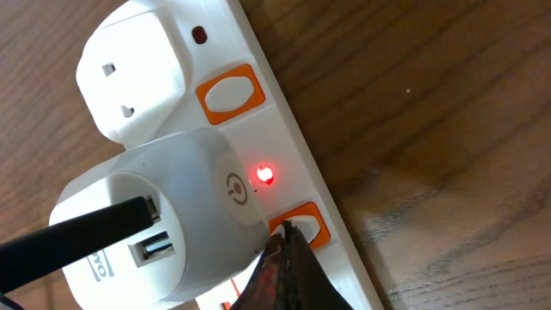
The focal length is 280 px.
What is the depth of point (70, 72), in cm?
15.8
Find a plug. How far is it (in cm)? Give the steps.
Pixel: (133, 81)
Edges: (100, 27), (163, 122)
Span in the image = sqrt((163 - 100)^2 + (122 - 27)^2) = 114 px
True span ≈ 4.6 cm
Depth = focal length * true span / span in the image = 280 * 4.6 / 114 = 11.3 cm
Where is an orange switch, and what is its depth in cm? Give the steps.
Pixel: (230, 94)
Edges: (202, 107), (257, 81)
Span in the image = sqrt((257 - 202)^2 + (107 - 81)^2) = 61 px
True span ≈ 2.3 cm
Depth = focal length * true span / span in the image = 280 * 2.3 / 61 = 10.6 cm
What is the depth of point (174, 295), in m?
0.079
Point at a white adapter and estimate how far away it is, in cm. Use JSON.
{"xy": [150, 272], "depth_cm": 7.9}
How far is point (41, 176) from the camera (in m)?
0.180
